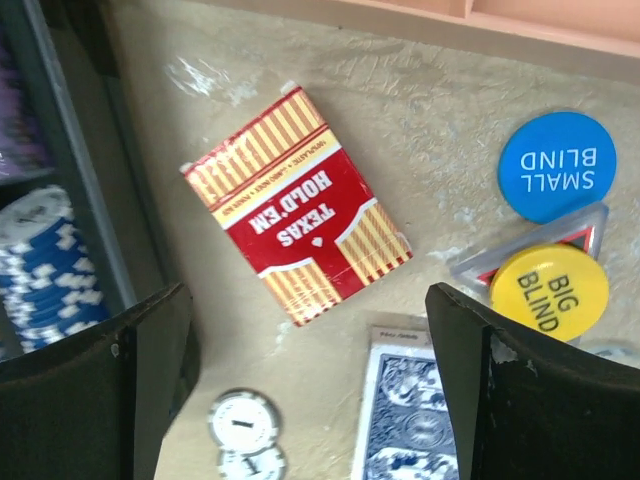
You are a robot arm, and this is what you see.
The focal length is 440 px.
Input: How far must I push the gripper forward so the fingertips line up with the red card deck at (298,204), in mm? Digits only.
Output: 52
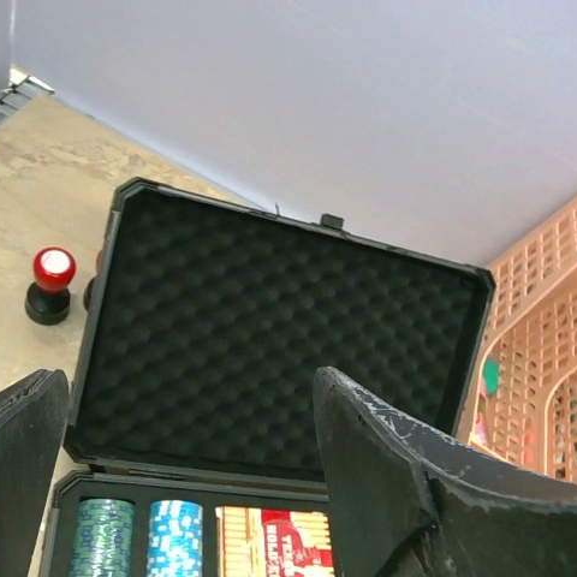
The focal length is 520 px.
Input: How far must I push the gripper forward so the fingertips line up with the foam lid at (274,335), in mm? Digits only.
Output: 178
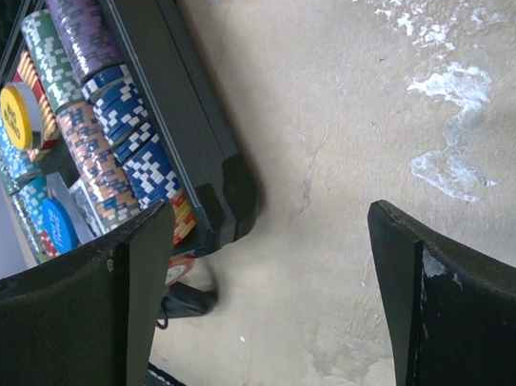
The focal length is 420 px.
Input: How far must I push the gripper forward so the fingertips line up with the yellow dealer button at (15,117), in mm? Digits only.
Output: 147
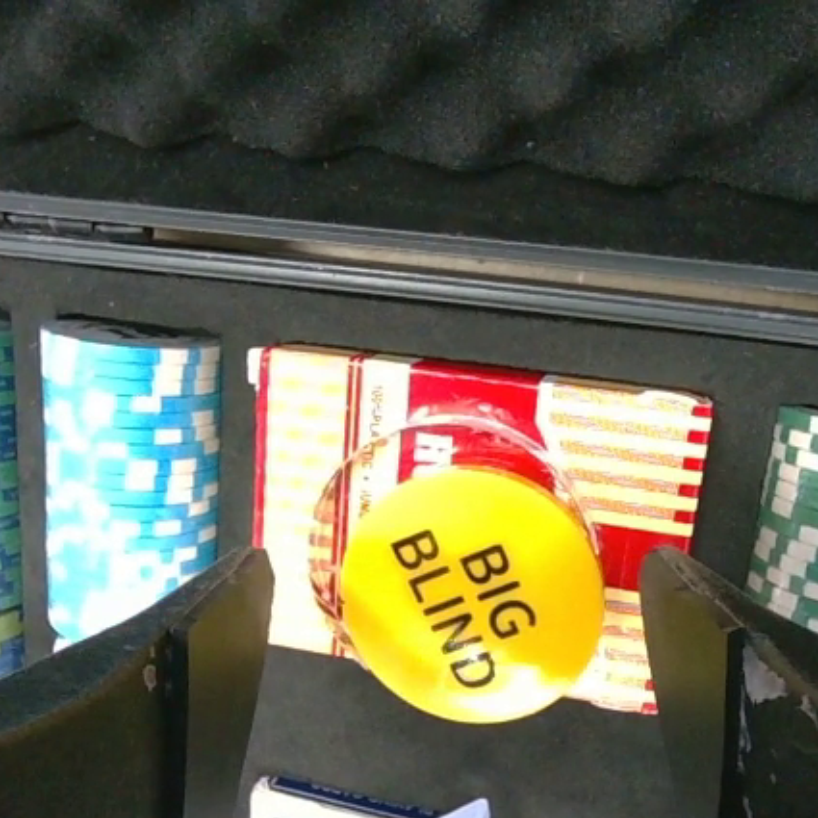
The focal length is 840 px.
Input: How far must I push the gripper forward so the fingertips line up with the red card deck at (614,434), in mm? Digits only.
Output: 22
